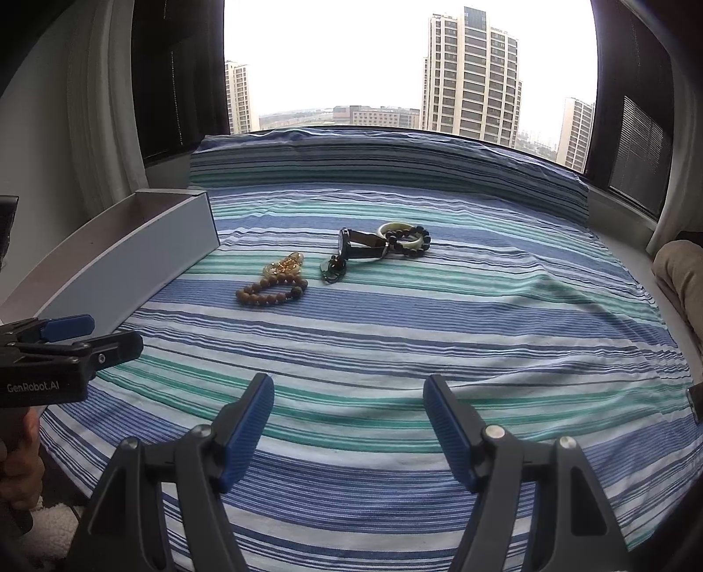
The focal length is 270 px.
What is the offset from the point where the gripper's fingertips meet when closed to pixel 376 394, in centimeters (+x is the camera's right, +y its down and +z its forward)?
(2.5, 4.2, 9.4)

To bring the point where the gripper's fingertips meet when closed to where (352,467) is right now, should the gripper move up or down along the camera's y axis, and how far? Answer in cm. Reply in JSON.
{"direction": "down", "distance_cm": 8.5}

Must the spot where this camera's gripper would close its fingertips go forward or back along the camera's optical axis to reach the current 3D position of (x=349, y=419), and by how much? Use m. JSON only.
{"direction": "forward", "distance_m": 0.076}

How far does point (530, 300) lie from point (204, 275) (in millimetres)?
465

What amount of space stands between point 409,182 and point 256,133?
0.48 metres

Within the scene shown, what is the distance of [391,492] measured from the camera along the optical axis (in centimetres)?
16.0

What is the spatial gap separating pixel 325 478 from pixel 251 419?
0.12 meters

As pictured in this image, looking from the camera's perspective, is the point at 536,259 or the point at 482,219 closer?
the point at 536,259

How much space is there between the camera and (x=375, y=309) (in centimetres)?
30.2

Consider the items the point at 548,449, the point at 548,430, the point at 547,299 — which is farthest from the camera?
the point at 547,299

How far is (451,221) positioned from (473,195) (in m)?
0.21

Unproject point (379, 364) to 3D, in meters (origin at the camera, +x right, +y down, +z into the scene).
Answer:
(0.031, 0.057, 0.247)

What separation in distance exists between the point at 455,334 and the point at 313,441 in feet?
0.59

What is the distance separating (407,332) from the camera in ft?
0.91

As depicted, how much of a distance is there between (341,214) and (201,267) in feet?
0.89

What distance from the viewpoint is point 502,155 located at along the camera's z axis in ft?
1.80

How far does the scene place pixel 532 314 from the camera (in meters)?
0.29

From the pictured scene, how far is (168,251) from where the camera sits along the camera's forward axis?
325 mm

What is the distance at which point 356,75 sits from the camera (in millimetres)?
688

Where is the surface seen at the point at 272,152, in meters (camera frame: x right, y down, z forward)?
(-0.199, -0.402, 0.622)

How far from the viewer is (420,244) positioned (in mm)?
392

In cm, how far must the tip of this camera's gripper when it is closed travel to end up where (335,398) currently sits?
10.2

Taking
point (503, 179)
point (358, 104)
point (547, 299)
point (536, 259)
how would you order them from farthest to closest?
point (358, 104)
point (503, 179)
point (536, 259)
point (547, 299)

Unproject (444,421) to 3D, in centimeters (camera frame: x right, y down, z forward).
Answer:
(3.6, 4.4, 8.9)

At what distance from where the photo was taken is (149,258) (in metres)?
0.30

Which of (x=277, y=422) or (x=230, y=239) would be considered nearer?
(x=277, y=422)

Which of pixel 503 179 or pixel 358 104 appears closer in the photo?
pixel 503 179
